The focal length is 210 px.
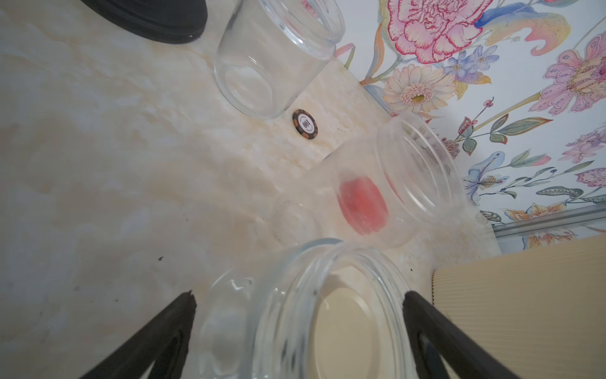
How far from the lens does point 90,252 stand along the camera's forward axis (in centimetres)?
11.3

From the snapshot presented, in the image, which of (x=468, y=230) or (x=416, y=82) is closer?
(x=416, y=82)

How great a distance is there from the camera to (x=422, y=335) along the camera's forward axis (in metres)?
0.083

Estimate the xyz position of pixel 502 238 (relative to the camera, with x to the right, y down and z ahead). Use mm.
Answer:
(716, 178, 751)

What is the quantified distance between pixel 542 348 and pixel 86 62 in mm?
452

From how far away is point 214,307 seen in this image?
14.0 centimetres

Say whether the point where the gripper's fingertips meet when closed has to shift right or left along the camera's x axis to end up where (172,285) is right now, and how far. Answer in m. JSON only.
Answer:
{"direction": "left", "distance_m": 0.078}

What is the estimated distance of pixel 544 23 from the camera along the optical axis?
1.081ft

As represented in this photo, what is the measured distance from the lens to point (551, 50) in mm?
353

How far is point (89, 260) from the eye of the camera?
0.112 metres

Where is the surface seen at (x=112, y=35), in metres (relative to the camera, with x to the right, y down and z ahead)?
(-0.143, -0.107, 0.162)

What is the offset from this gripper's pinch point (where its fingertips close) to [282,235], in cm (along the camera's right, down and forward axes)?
(-1.6, -0.8, 9.8)

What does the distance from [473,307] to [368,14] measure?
17.17 inches

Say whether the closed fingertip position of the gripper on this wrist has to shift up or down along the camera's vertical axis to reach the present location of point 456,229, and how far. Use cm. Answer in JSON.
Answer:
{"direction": "down", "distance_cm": 4.5}

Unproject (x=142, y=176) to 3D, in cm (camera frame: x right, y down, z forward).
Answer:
(-10.5, -0.5, 14.1)

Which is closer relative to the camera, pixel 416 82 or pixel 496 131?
pixel 416 82

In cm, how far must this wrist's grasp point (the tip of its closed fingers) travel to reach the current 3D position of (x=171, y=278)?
8.7

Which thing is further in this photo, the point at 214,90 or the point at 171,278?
the point at 214,90

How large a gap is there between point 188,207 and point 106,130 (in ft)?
0.223

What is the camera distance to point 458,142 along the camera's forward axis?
51.6cm

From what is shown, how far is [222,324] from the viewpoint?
0.139m

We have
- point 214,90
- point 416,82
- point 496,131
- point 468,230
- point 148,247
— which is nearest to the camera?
point 148,247

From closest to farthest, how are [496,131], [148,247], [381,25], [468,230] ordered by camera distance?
[148,247] → [381,25] → [496,131] → [468,230]

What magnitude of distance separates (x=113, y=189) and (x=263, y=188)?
0.344ft

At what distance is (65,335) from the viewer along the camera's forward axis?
99mm

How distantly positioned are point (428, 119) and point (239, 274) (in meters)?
0.510

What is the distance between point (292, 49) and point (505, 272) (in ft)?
1.152
